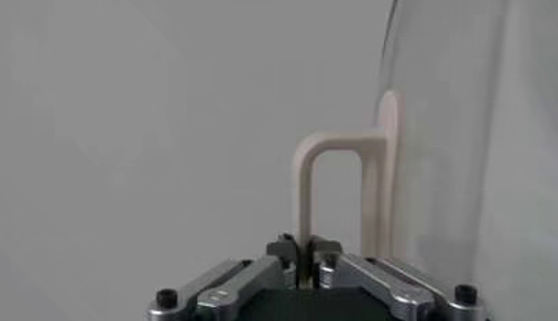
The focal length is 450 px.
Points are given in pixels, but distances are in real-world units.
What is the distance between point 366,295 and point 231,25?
434 millimetres

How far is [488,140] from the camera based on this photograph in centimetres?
54.2

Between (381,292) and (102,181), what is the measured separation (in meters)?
0.505

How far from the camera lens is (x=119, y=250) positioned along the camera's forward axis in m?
0.617

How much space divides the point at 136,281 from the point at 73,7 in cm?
36.8

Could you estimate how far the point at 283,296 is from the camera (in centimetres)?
17.1

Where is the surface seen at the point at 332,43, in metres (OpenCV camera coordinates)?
(0.064, -0.141, 0.536)

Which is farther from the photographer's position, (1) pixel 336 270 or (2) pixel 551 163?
(2) pixel 551 163

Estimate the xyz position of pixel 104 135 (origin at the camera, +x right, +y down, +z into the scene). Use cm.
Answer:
(-22.4, -3.3, 57.6)

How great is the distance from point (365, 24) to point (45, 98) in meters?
0.409

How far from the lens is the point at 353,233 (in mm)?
594

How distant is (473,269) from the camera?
572 millimetres

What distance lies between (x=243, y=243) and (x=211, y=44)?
26.0cm

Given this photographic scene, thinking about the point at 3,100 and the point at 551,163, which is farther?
the point at 3,100

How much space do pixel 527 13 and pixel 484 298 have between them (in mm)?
326

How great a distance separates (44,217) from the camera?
1.997ft

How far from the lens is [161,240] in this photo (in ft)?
2.002

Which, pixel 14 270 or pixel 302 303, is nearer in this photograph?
pixel 302 303

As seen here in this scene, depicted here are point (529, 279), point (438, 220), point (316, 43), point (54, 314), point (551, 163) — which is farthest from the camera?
point (54, 314)

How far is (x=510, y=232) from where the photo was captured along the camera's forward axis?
1.584 ft

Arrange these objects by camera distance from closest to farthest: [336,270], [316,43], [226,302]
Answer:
[226,302], [336,270], [316,43]

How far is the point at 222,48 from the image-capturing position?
544 mm

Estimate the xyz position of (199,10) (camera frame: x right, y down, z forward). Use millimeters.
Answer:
(-96, -181, 534)
